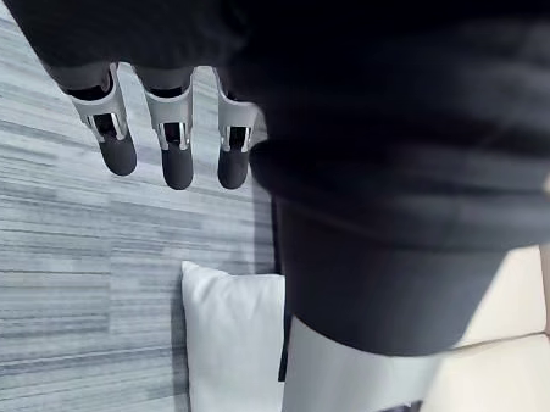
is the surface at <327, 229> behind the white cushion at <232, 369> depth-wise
No.
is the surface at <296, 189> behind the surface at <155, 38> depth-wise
No.
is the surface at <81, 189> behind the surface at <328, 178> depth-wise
Yes.
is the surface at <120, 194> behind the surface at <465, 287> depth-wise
Yes.
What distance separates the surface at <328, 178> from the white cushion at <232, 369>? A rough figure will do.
~64 centimetres.
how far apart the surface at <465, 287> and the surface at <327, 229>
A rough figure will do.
~3 centimetres.
